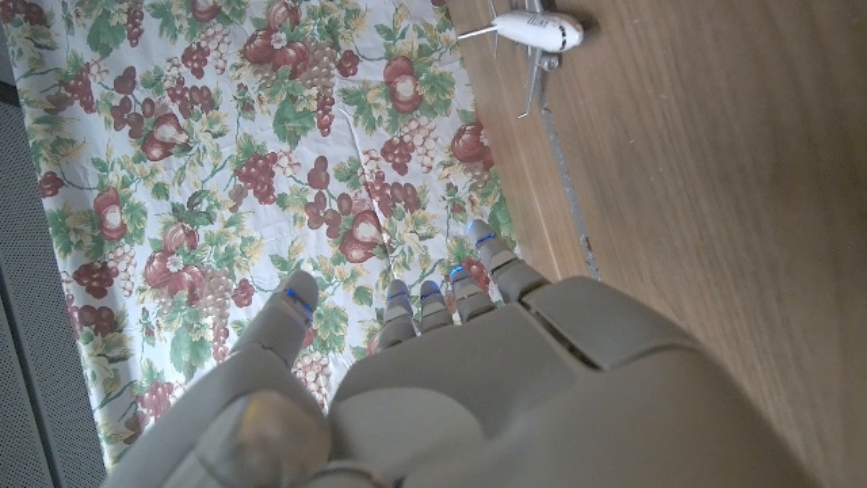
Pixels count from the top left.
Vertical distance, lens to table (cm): 10.9
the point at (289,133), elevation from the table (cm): 33.0
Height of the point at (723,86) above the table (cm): 0.0
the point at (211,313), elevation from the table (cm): 54.6
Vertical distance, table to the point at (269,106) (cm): 35.4
